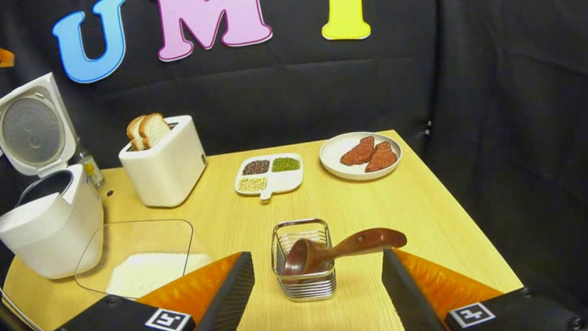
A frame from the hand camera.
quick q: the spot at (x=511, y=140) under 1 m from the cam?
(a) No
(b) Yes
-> b
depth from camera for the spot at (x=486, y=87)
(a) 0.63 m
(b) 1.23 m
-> a
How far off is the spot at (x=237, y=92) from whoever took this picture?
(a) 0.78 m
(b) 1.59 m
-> a
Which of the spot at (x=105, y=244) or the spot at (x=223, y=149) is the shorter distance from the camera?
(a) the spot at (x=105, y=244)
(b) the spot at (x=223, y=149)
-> a
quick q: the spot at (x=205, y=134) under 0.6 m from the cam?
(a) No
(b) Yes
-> a
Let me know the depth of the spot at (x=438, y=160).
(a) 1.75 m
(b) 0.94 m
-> b
